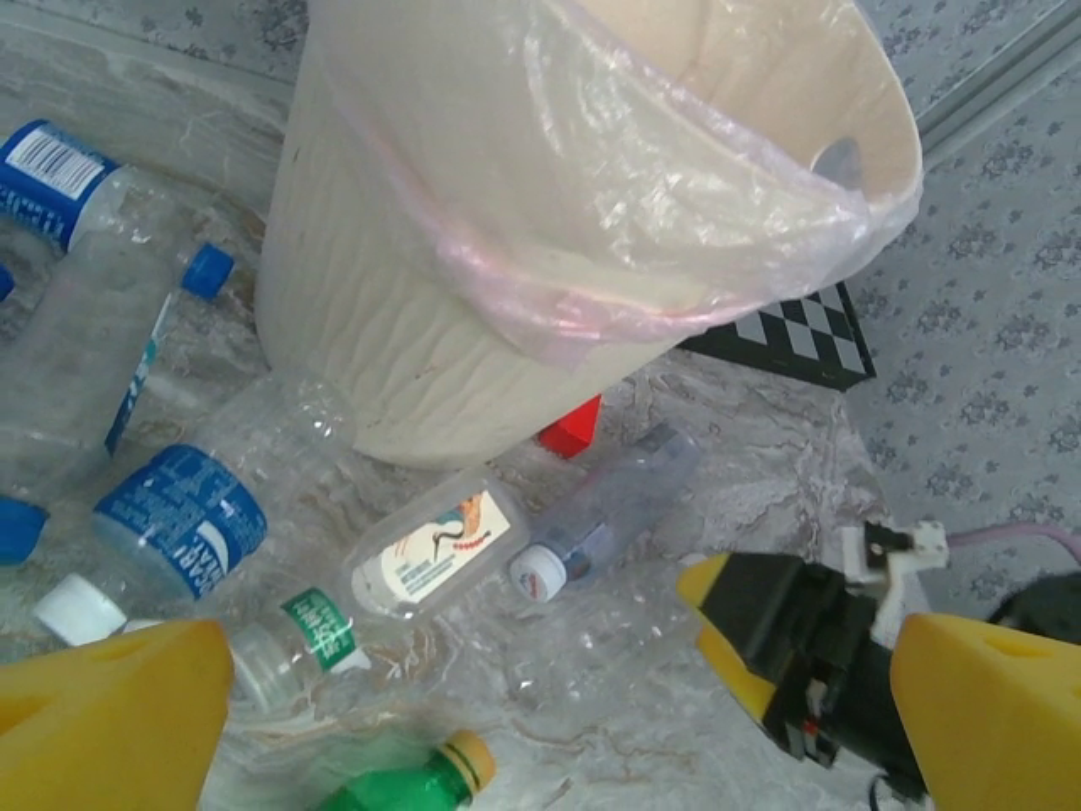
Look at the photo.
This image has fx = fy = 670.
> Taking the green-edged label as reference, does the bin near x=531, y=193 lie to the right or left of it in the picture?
right
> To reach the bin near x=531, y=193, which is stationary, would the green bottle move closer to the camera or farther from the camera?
closer
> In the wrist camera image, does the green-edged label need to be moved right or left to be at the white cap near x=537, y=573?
right
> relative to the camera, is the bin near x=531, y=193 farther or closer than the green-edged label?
closer
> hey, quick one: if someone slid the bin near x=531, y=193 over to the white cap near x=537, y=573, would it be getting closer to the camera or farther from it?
farther
